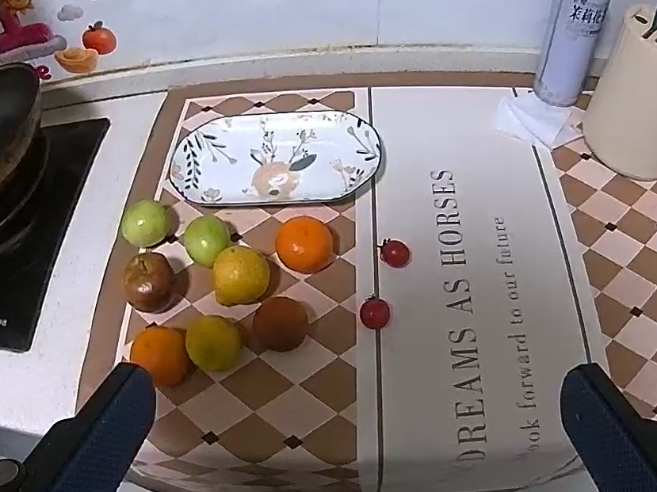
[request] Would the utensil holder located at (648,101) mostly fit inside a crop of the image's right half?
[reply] yes
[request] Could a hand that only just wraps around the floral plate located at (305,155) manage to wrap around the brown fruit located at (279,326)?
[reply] yes
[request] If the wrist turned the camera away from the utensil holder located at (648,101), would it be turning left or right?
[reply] left
